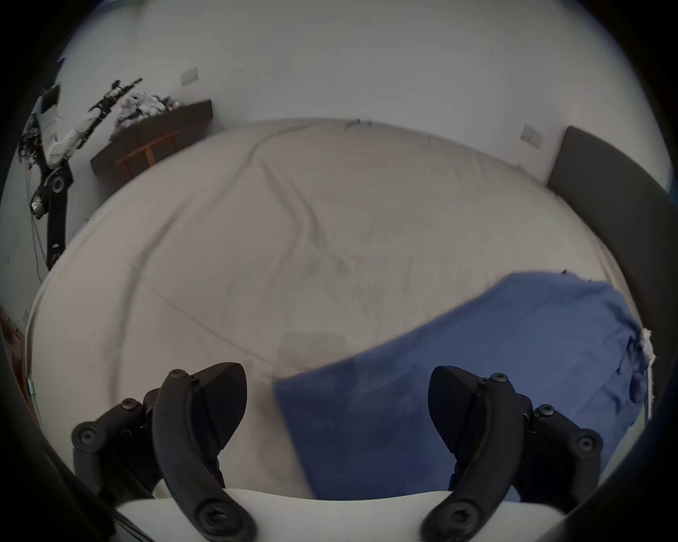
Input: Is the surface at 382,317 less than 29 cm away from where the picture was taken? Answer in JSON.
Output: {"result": true}
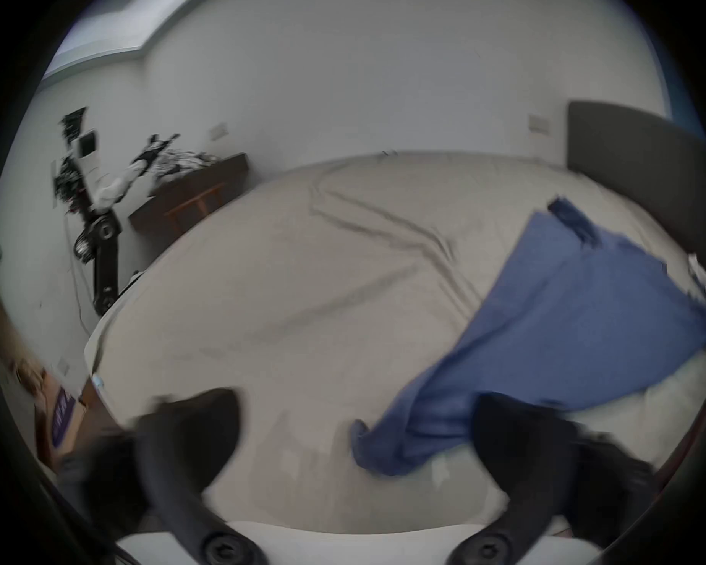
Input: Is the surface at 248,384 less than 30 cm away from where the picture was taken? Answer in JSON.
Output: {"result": true}
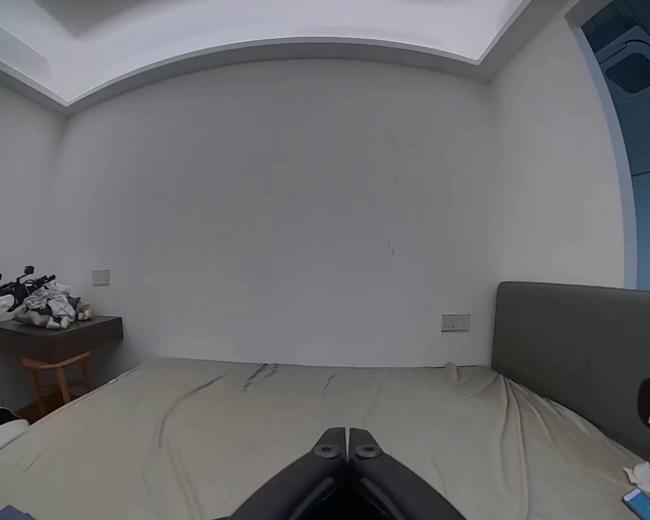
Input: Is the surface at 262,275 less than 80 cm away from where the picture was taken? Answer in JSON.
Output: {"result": false}
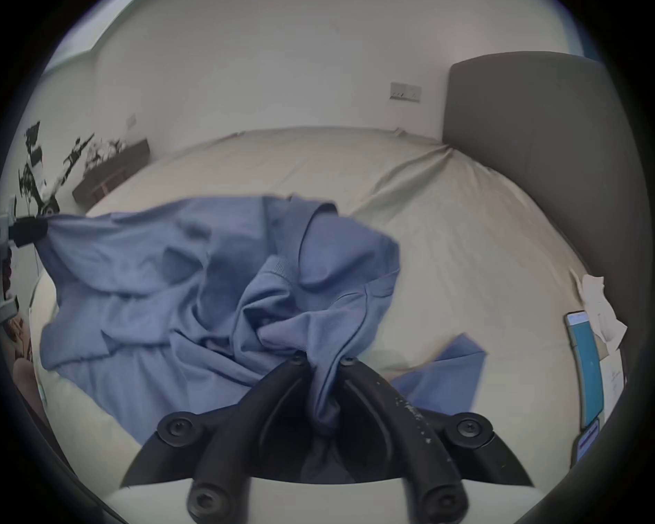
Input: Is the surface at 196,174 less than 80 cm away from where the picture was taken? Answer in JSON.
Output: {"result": true}
